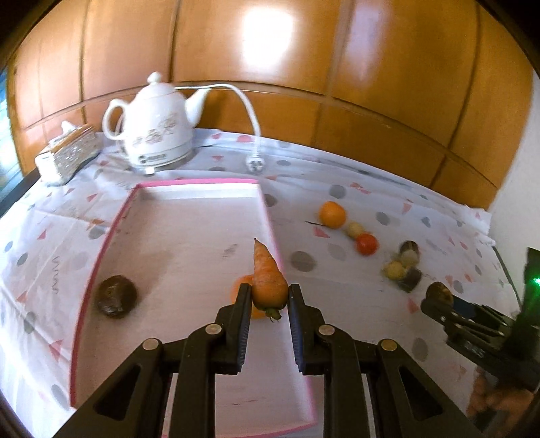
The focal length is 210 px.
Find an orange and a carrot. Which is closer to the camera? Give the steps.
Orange: at (332, 215), depth ≈ 27.5 cm
Carrot: at (270, 288), depth ≈ 11.2 cm
Depths: 11.2 < 27.5
Closer: carrot
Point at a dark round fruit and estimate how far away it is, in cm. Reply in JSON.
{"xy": [117, 292], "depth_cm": 14.5}
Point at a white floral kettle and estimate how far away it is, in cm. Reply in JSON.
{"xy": [160, 120], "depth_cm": 28.7}
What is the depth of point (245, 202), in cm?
29.5
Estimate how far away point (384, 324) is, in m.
0.19
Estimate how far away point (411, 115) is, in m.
0.36
